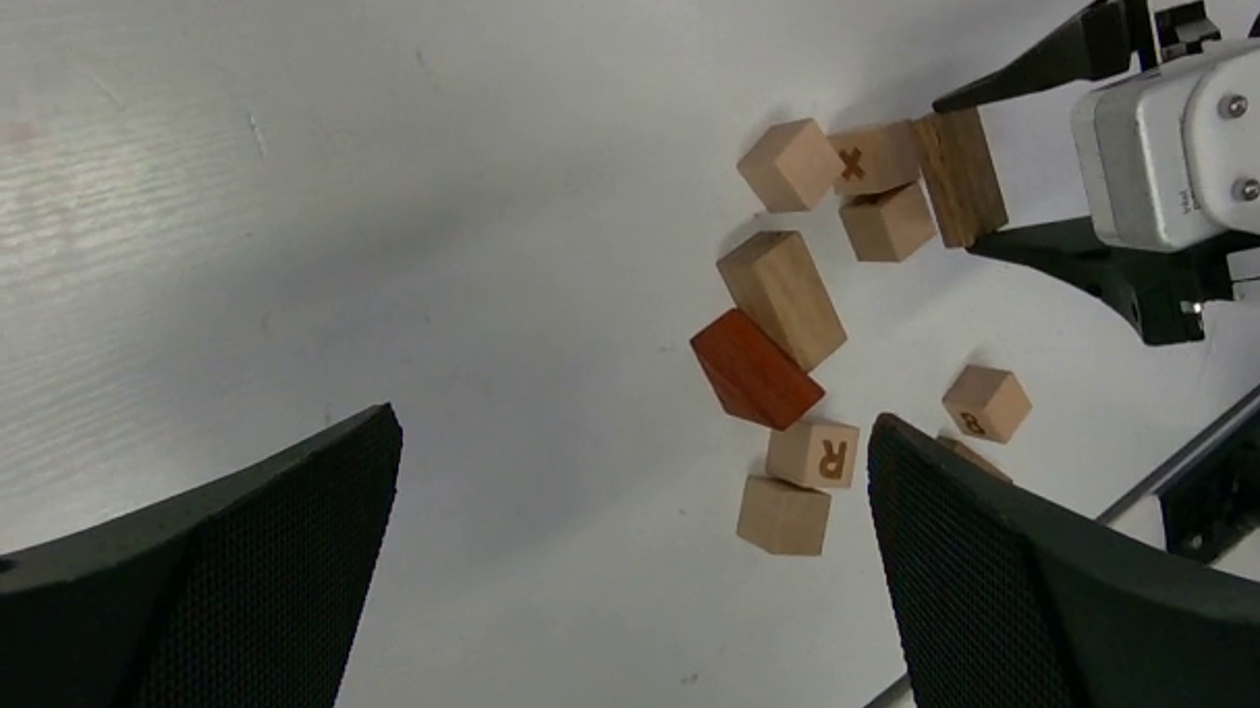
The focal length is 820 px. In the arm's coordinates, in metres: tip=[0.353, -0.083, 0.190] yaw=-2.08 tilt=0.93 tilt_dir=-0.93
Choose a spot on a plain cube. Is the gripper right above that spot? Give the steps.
Plain cube: at (791, 167)
Going straight down, the gripper lands at: (418, 345)
Error right in the picture: about 0.155 m
Error up in the picture: about 0.076 m
Picture right, in the arm's axes = (cos(yaw), sin(yaw)) = (cos(-2.08), sin(-2.08)) = (-0.487, -0.873)
Picture up, in the arm's axes = (-sin(yaw), cos(yaw)) = (0.873, -0.487)
Move = error right * picture right + error up * picture up = 0.155 * (-0.487, -0.873) + 0.076 * (0.873, -0.487) = (-0.009, -0.172) m
Goal = tip + move = (0.353, -0.083) + (-0.009, -0.172) = (0.344, -0.255) m
Length of the move = sqrt((-0.009)^2 + (-0.172)^2) = 0.172 m
Lined up (within 0.02 m)? 0.172 >= 0.02, so no
